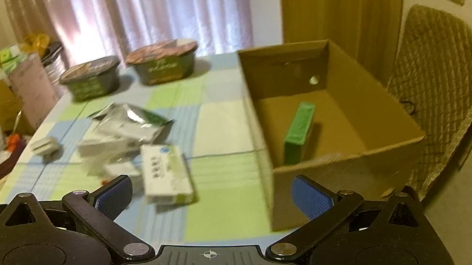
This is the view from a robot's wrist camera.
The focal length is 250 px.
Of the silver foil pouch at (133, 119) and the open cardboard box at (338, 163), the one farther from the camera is the silver foil pouch.
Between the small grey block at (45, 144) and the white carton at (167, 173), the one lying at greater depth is the small grey block.
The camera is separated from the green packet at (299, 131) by 38.6 cm.
